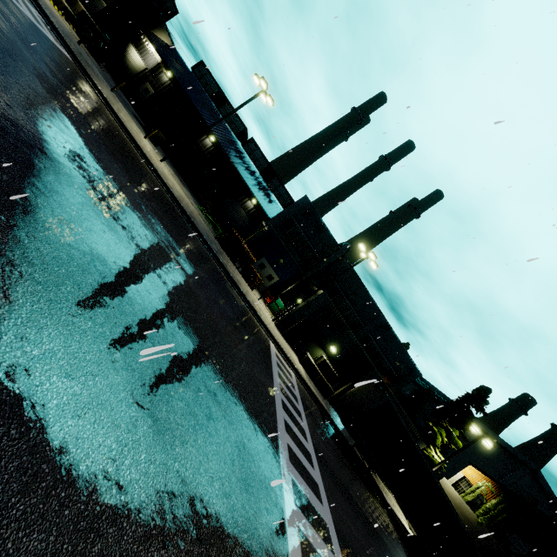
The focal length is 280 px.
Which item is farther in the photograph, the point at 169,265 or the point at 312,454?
the point at 312,454

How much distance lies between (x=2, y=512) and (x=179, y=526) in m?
2.10

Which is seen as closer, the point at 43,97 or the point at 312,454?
the point at 43,97

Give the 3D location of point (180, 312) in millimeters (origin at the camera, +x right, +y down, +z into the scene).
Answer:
(-2736, 936, 7781)

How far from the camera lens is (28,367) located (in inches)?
120

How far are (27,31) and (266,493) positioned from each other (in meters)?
18.4

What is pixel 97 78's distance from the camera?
1877cm

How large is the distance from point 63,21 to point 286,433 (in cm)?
3148

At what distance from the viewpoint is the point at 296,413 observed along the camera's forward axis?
12.5 meters

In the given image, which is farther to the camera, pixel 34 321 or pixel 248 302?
pixel 248 302

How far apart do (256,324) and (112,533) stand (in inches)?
573

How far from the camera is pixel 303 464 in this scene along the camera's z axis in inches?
362

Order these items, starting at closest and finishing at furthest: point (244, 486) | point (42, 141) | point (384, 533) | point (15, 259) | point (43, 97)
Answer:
point (15, 259) < point (244, 486) < point (42, 141) < point (43, 97) < point (384, 533)

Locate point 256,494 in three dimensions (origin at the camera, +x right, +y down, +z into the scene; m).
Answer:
(-0.44, 4.32, 5.56)

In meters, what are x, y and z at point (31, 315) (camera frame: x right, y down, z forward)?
(-3.08, 0.46, 3.48)

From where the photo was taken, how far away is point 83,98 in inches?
504

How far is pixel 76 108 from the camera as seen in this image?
35.5ft

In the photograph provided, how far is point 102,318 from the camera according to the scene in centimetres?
465

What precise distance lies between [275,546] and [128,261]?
6.63 m

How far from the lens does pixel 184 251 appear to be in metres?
12.2

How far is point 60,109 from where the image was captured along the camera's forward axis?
9.14m

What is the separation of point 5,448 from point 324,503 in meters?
9.20

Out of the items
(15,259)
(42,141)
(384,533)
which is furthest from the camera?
(384,533)
